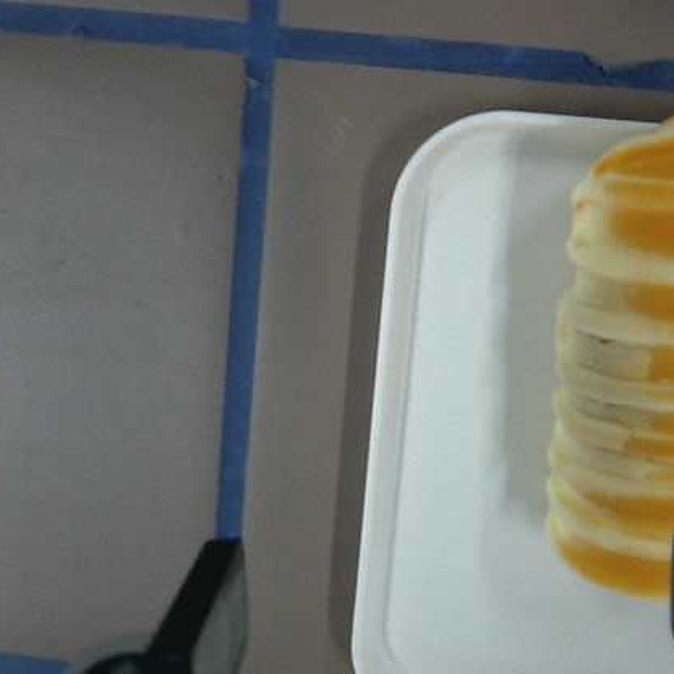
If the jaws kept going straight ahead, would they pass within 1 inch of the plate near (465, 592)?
nope
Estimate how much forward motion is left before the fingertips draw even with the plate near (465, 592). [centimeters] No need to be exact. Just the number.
10
